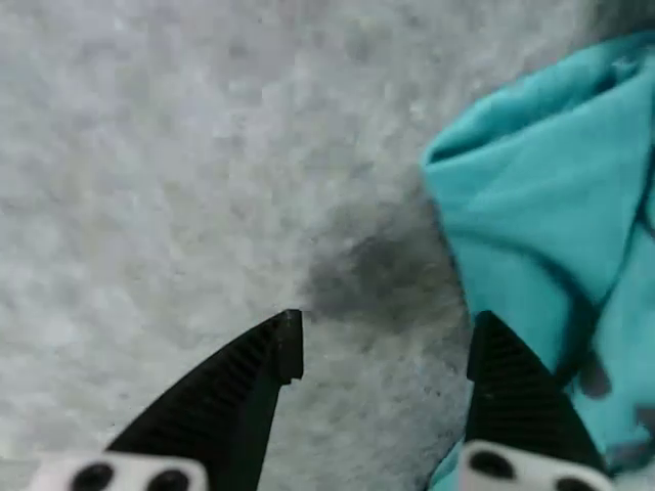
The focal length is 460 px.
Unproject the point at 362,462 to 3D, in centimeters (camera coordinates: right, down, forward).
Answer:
(1.6, 7.4, 15.7)

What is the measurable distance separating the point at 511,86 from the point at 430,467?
0.404ft

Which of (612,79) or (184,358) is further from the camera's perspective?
(184,358)

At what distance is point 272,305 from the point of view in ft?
0.42

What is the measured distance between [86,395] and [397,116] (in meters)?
0.13

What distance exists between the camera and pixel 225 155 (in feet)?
0.36

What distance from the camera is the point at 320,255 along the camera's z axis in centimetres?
12.0

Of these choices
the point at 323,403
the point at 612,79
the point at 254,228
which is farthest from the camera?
the point at 323,403

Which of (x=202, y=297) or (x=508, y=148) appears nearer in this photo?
(x=508, y=148)

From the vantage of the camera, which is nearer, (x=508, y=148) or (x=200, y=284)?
(x=508, y=148)

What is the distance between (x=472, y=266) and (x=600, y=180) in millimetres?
33

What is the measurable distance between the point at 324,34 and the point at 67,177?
70 mm

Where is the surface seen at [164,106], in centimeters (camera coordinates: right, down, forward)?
(-3.4, -3.0, 10.5)

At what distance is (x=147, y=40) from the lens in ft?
0.32

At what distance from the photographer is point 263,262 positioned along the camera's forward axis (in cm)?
12.2

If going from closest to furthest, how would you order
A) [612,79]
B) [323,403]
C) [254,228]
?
[612,79] → [254,228] → [323,403]

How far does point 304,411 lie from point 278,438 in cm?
1.5

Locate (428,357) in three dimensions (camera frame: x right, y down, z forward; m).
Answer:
(0.032, 0.033, 0.135)

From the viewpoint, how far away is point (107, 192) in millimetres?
115

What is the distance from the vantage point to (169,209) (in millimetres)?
116

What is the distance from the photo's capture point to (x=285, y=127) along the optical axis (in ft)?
0.35

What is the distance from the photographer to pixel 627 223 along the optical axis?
105 mm

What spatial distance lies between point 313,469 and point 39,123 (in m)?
0.13
